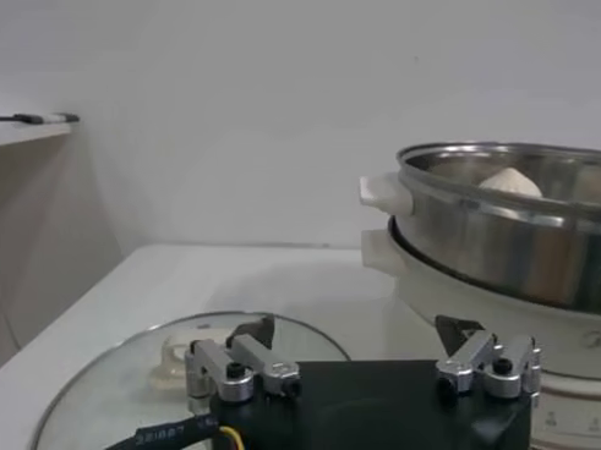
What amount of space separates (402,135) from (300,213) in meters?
0.219

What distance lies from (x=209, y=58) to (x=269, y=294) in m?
0.378

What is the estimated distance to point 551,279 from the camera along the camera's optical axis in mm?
254

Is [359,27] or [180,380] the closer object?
[180,380]

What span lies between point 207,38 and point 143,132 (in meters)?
0.186

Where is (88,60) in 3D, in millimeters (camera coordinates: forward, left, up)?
(660, 331, 258)

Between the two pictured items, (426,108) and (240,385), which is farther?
(426,108)

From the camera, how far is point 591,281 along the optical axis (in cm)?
24.4

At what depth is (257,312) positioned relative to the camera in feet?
1.744

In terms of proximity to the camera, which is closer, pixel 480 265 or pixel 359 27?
pixel 480 265

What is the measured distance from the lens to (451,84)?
2.045ft

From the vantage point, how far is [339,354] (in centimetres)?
44.4

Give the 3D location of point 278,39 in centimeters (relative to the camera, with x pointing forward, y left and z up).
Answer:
(62.5, 3.3, 28.5)

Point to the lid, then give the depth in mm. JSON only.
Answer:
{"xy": [124, 382], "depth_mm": 412}

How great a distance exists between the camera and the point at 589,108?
2.015ft

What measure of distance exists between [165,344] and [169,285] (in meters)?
0.241

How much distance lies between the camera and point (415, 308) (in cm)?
35.9

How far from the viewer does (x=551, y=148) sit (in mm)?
458
